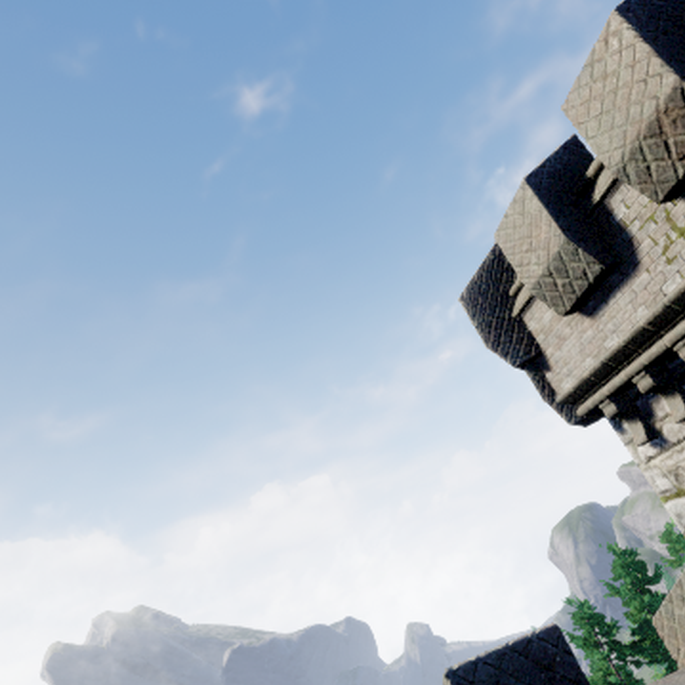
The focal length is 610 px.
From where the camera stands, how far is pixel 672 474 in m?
10.1

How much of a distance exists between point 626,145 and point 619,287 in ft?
7.23

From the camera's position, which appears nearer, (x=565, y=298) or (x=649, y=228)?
(x=649, y=228)

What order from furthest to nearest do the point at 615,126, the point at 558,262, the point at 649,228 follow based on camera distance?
the point at 558,262, the point at 649,228, the point at 615,126

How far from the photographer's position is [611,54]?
25.3 feet

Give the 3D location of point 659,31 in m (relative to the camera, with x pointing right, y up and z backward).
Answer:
(3.28, 3.25, -7.37)

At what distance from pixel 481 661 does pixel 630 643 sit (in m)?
41.8

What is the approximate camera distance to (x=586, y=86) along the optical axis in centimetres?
817

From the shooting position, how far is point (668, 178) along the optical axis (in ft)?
25.4

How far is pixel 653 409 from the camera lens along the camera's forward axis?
1010 centimetres

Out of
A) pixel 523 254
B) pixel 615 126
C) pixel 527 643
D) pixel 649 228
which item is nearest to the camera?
pixel 527 643

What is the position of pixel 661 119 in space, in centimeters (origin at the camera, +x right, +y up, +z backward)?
(337, 236, -742)

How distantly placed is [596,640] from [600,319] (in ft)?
131

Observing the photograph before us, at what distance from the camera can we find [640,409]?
10.4 meters

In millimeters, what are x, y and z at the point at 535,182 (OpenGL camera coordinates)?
(2723, 2278, -9701)

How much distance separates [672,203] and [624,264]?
114cm

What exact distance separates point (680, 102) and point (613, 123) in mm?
847

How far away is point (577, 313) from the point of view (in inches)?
406

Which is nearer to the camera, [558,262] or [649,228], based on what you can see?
[649,228]

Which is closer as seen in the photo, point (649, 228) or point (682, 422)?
point (649, 228)

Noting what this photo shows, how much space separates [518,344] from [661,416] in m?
2.61

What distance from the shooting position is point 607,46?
773 cm

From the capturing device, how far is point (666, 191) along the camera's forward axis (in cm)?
786
